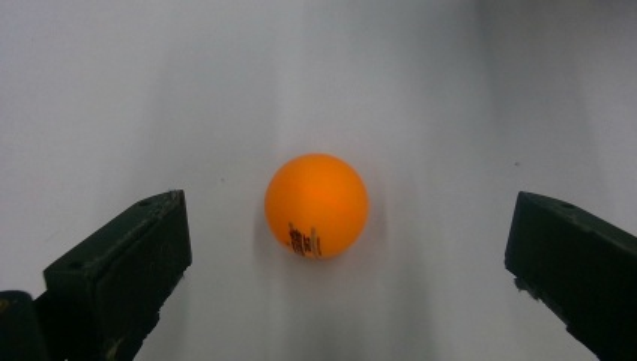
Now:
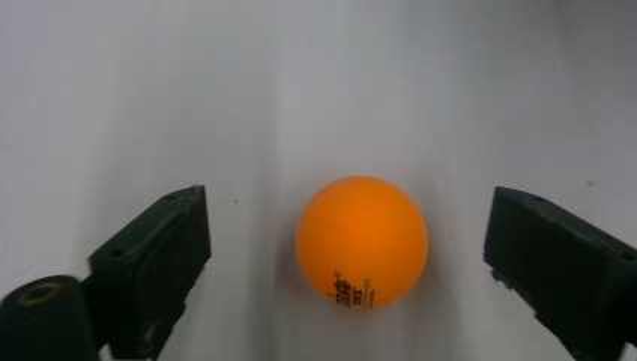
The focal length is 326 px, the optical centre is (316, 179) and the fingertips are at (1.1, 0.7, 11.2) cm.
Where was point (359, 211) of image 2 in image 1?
[308, 176]
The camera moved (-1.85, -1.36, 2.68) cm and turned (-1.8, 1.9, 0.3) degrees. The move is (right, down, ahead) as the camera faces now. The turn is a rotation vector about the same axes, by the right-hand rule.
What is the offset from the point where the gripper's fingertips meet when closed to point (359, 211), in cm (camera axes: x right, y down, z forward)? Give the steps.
Match in image 1: (308, 176)
Lens distortion: small
Corrected for the turn = (308, 176) rotated by (1.8, -1.9, -0.3) degrees = (297, 166)
Parallax in x = 297 - 359 = -62 px
Pixels from centre = 297 - 316 = -19 px
Depth = (focal length * move right - pixels from centre * move ahead) / parallax = (326 * (-1.85) - (-19) * 2.68) / (-62) = (-603.1 - (-50.92)) / (-62) = -552.18 / (-62) = 8.9 cm
Right of the camera = (x - centre x) * depth / focal length = (359 - 316) * 8.9 / 326 = 1.2 cm
Down from the camera = (y - centre y) * depth / focal length = (211 - 179) * 8.9 / 326 = 0.9 cm
Offset = (right, down, depth) - fingertips = (1.2, 0.9, 8.9) - (1.1, 0.7, 11.2) = (0.1, 0.2, -2.3) cm
Would closing now pinch that exact spot? yes
